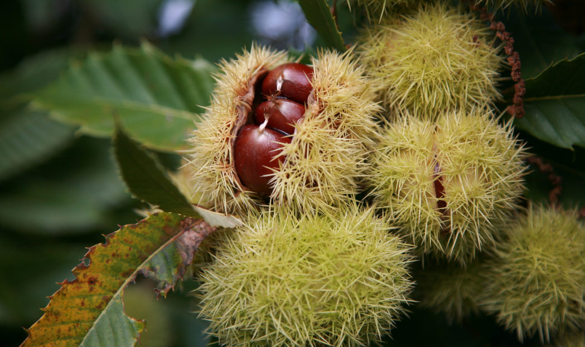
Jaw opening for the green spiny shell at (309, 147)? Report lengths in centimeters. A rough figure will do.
Roughly 7 cm
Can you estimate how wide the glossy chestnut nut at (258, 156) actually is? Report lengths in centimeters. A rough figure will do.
Roughly 2 cm
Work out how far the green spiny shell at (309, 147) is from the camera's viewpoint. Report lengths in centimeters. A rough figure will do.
Roughly 14 cm
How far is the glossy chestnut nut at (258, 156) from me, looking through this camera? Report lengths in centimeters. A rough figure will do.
Roughly 15 cm
